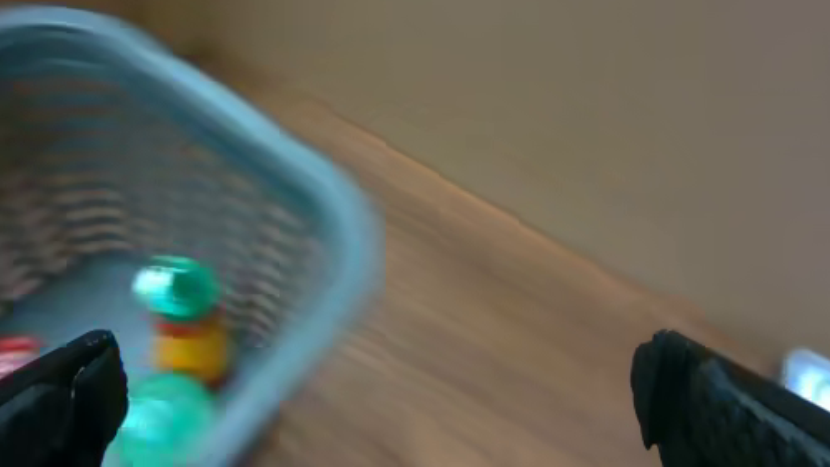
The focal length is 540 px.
Query: If I wanted my jaws lined up with the basket at column 62, row 160, how far would I slide sideways, in cm?
Result: 25.1 left
Query: Looking down from my wrist, is the green cap at column 177, row 290 off to my left?
Result: yes
Query: Robot self-check: advance 70 centimetres in gripper direction; still short of the basket at column 62, row 160?
Result: no
Query: Tell me the along-axis distance from the gripper's tips to the green cap at column 177, row 290. (Unit: cm)
Result: 20.8
